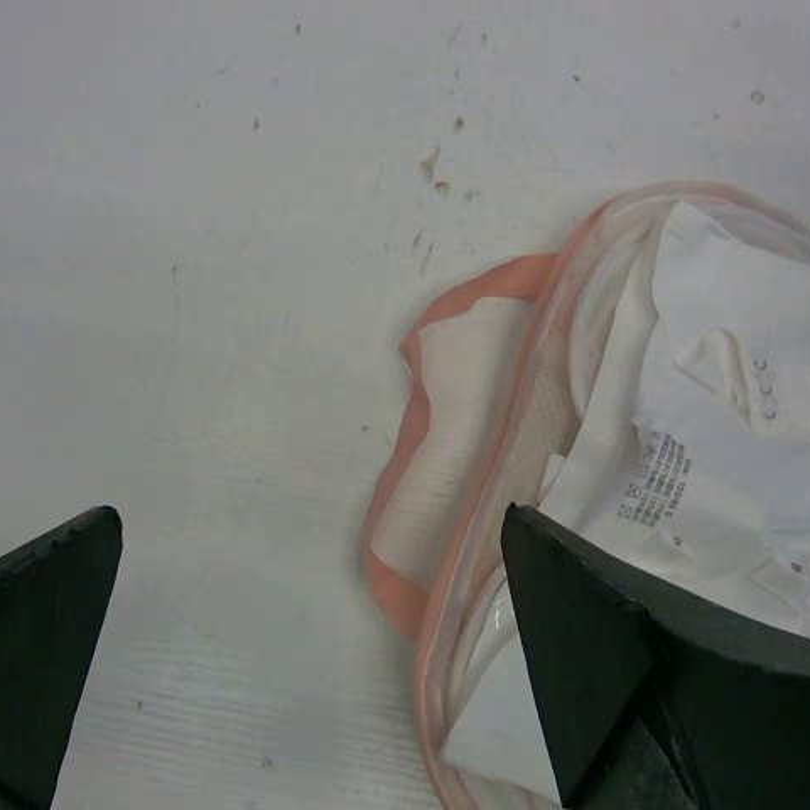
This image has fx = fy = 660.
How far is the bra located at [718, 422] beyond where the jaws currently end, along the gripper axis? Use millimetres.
98 millimetres ahead.
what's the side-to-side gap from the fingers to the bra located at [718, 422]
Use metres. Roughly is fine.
Just about 0.16 metres to the right.
